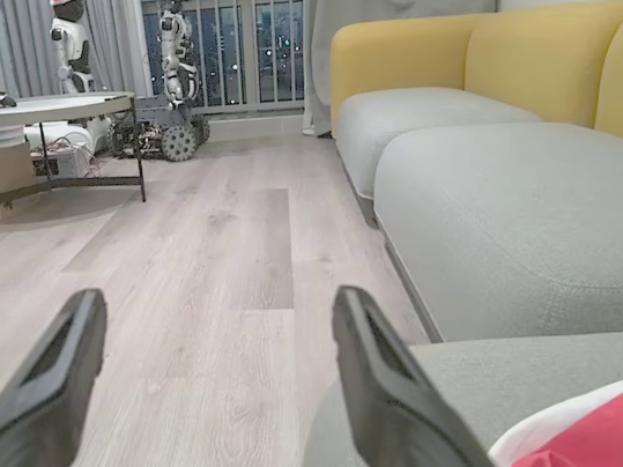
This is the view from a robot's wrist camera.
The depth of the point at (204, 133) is 3.38 m.
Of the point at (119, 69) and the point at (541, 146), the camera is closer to the point at (541, 146).
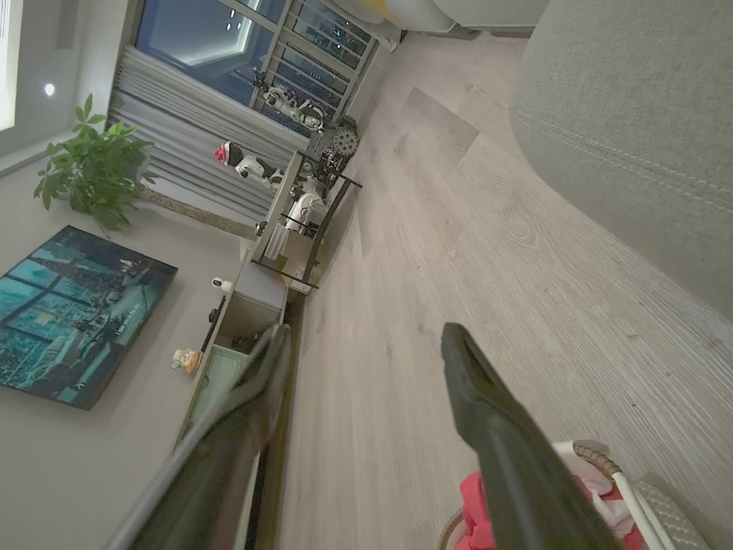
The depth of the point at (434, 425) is 0.86 m.
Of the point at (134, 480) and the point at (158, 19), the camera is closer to the point at (134, 480).
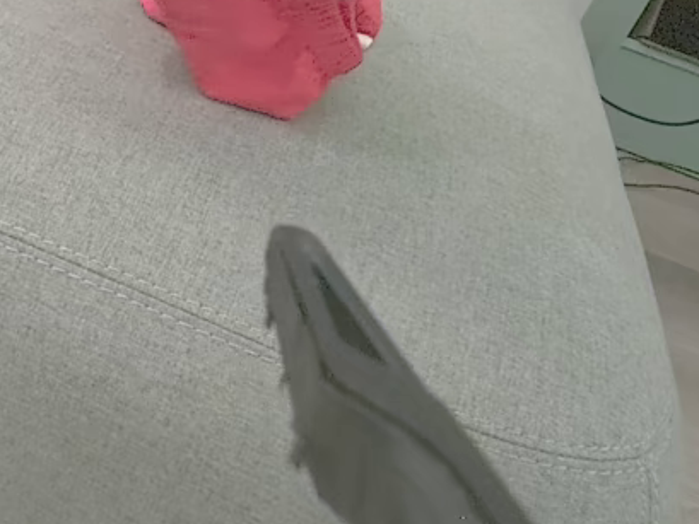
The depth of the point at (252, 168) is 0.37 m.
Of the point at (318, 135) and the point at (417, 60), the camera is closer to the point at (318, 135).
